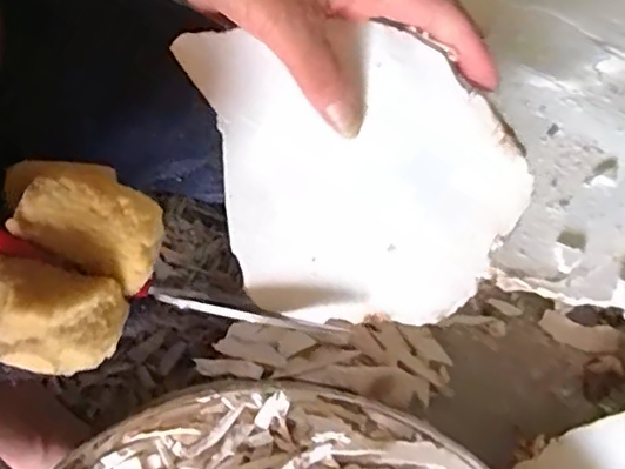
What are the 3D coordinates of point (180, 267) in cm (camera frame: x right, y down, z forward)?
(-14.1, 3.5, 70.9)

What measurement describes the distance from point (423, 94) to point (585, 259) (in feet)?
0.426

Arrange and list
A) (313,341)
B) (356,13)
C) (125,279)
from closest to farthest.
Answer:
1. (125,279)
2. (356,13)
3. (313,341)

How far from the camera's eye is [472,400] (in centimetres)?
40.4

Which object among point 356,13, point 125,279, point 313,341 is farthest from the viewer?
point 313,341

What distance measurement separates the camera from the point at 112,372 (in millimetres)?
687

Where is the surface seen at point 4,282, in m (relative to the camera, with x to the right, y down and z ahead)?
(-0.113, 0.018, 0.234)

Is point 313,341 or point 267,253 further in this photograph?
point 313,341

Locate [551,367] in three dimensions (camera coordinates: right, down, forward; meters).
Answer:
(0.126, 0.072, 0.414)

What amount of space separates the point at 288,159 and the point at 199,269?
417 mm

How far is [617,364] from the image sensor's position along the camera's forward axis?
1.380 ft

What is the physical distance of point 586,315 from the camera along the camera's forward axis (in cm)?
41.6

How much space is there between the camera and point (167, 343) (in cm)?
71.1

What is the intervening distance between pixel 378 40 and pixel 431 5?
0.026 meters

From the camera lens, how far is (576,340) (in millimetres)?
416

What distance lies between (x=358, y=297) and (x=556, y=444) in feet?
0.458

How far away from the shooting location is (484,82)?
32.7cm

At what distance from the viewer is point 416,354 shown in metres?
0.389

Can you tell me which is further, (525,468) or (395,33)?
(525,468)

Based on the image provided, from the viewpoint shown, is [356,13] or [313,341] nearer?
[356,13]

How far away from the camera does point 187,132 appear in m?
0.516

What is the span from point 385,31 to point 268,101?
61 millimetres

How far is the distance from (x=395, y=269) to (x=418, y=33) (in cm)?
10.7
